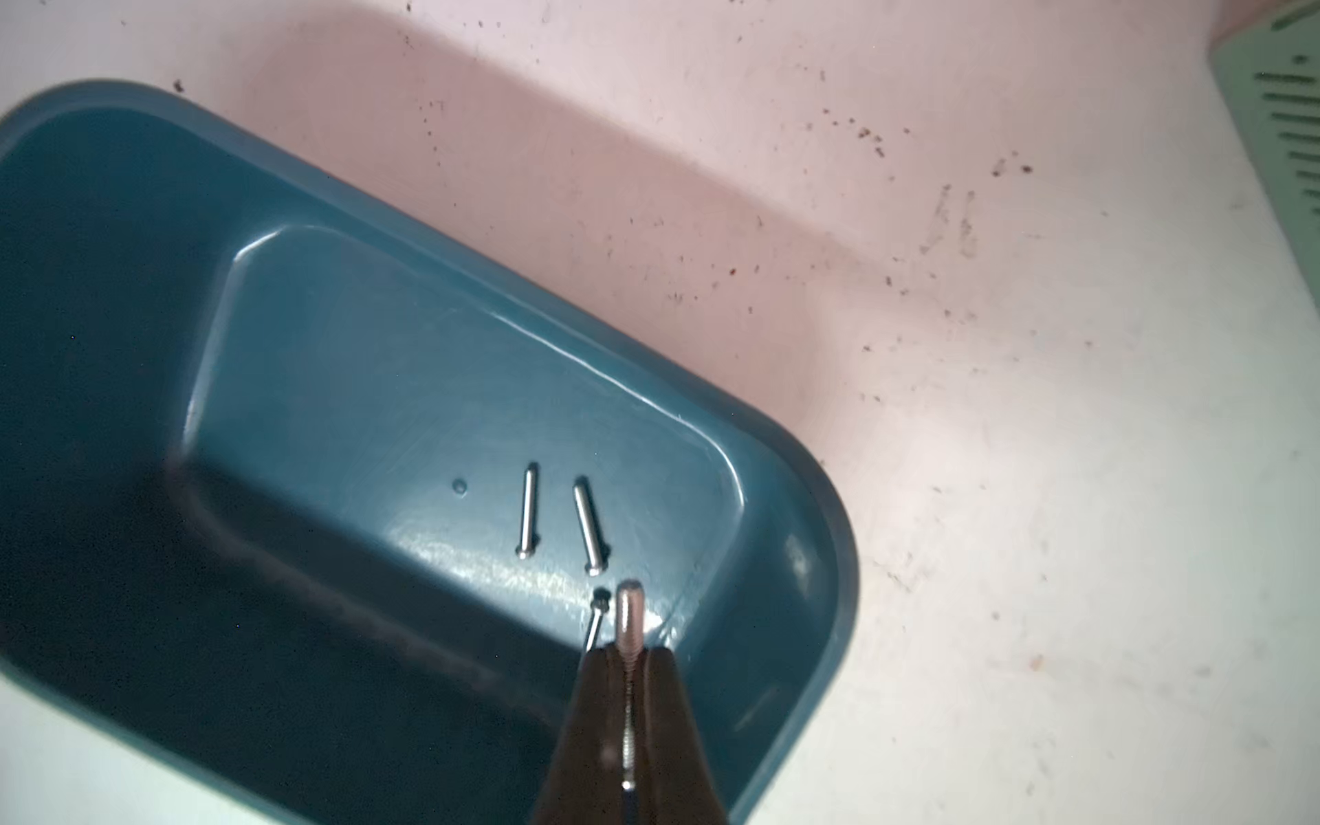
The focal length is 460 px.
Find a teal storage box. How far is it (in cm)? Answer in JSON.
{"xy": [128, 285], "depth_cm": 15.7}
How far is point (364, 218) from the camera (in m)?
0.108
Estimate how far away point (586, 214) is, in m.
0.167
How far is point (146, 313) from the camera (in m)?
0.166
